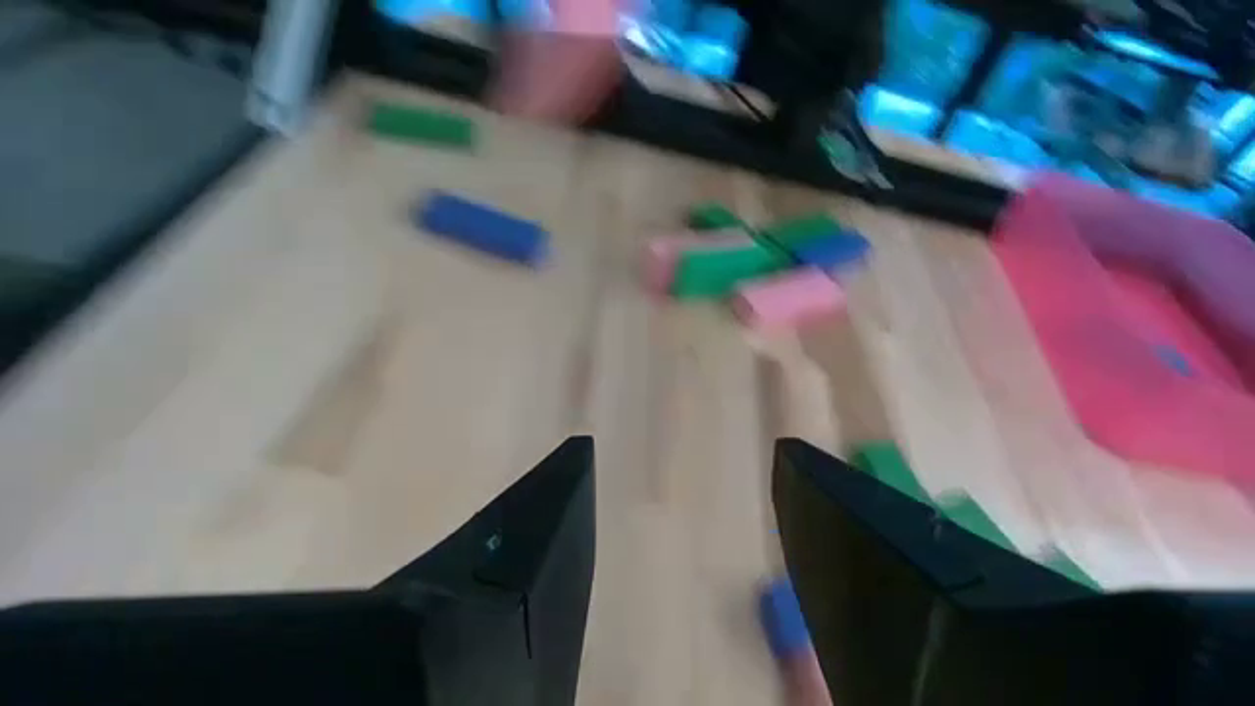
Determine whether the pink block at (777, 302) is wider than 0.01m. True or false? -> True.
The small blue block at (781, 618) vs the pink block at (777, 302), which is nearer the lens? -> small blue block
